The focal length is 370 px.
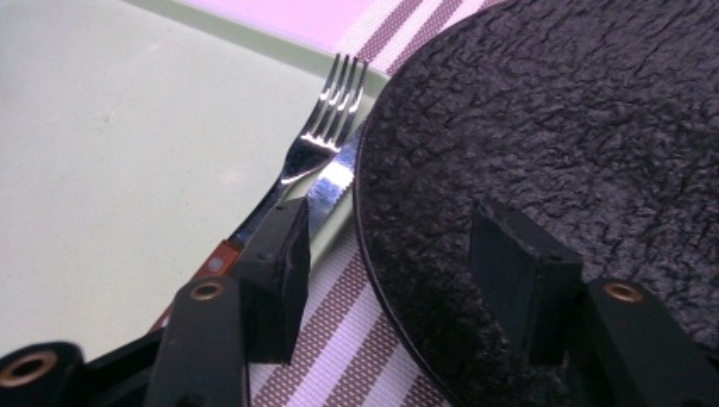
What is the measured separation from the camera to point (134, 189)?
187mm

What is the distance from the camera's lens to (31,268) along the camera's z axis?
17.4 centimetres

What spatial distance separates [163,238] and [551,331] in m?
0.162

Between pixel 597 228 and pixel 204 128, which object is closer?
pixel 597 228

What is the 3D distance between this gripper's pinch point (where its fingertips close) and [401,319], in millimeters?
30

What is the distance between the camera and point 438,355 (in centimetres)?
11.0

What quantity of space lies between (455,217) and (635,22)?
0.128m

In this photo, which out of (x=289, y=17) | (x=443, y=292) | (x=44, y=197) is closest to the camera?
(x=443, y=292)

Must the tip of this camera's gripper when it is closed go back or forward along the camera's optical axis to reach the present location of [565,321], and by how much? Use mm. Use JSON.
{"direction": "back", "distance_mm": 43}

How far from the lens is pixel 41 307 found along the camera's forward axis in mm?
163

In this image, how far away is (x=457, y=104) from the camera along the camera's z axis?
0.538ft

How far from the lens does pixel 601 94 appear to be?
0.161m

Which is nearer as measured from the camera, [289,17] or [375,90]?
[375,90]

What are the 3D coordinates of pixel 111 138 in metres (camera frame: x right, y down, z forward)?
(-0.141, -0.037, 0.208)

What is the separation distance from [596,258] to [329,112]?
130 mm

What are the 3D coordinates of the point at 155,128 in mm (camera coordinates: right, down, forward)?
(-114, -42, 206)

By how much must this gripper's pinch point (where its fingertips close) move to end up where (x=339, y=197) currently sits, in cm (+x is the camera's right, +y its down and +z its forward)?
(-1.7, -0.9, 4.9)

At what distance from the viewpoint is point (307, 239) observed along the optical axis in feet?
0.313

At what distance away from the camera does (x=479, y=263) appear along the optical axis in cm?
9.2

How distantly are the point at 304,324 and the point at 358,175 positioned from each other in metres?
0.062

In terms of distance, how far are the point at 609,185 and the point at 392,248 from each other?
8.9 cm

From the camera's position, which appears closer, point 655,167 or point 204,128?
point 655,167

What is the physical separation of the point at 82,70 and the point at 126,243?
150mm

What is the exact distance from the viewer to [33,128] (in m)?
0.223

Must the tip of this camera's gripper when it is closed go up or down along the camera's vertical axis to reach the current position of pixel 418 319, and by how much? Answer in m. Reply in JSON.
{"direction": "down", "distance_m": 0.030}

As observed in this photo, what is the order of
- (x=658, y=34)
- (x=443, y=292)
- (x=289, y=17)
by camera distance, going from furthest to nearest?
1. (x=289, y=17)
2. (x=658, y=34)
3. (x=443, y=292)

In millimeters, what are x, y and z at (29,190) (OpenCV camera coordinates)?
(-178, -6, 198)
